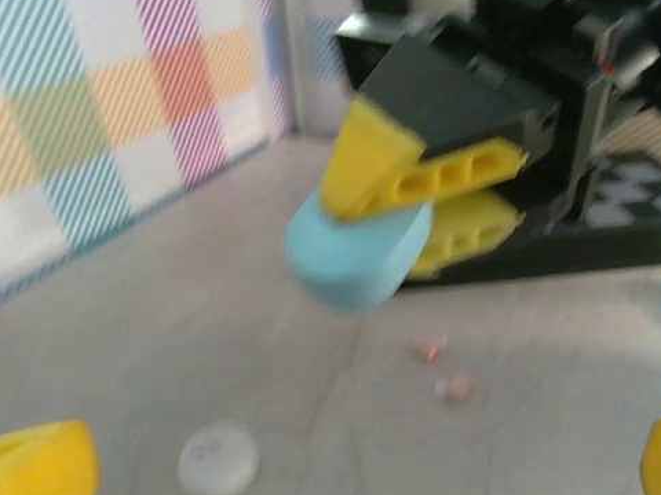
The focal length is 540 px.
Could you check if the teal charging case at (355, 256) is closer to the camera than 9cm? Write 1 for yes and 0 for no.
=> 0
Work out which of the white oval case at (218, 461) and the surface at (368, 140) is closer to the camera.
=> the surface at (368, 140)
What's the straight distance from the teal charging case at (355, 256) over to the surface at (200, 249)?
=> 43.5cm
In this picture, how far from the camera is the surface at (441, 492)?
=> 32.0cm
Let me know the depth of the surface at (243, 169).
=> 75.6cm
